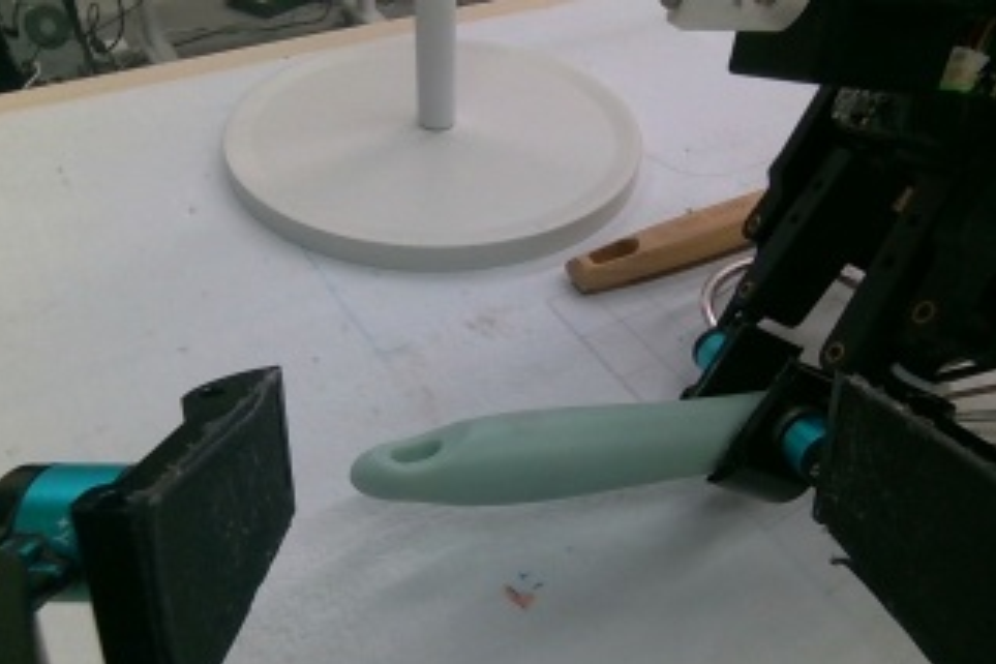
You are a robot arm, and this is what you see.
For a 0.43 in opening, is the pale green handle at (x=529, y=457) narrow enough?
Nope.
Give me the longest visible dimension of the pale green handle at (x=529, y=457).
4.1 in.
I'm trying to tell which is farther from the camera, the wooden handle at (x=699, y=237) or the pale green handle at (x=529, y=457).
The wooden handle.
